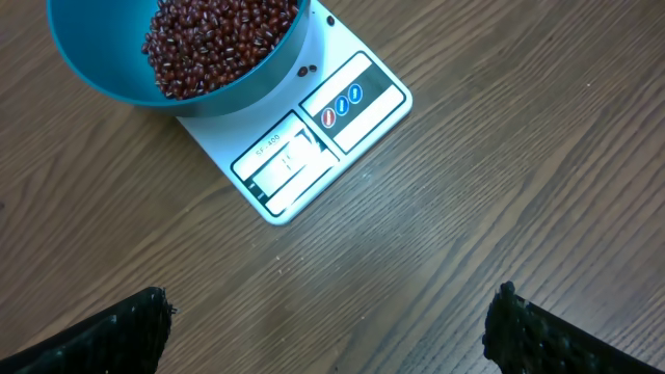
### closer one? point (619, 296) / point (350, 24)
point (619, 296)

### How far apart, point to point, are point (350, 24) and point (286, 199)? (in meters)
0.168 m

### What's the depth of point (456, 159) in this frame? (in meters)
0.270 m

